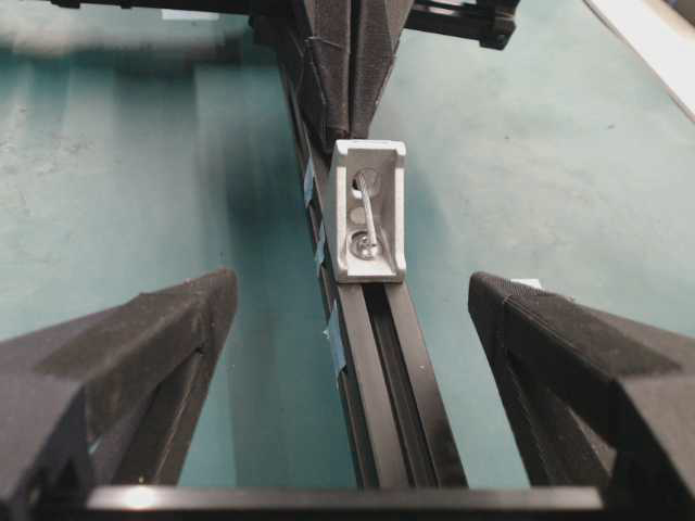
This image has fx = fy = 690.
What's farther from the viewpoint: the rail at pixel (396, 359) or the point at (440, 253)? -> The point at (440, 253).
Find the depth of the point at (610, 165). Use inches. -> 12.3in.
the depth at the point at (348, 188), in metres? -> 0.197m.
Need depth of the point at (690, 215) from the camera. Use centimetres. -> 29.2cm.
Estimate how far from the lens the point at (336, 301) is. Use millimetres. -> 190mm.
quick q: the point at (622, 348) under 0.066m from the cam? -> No.
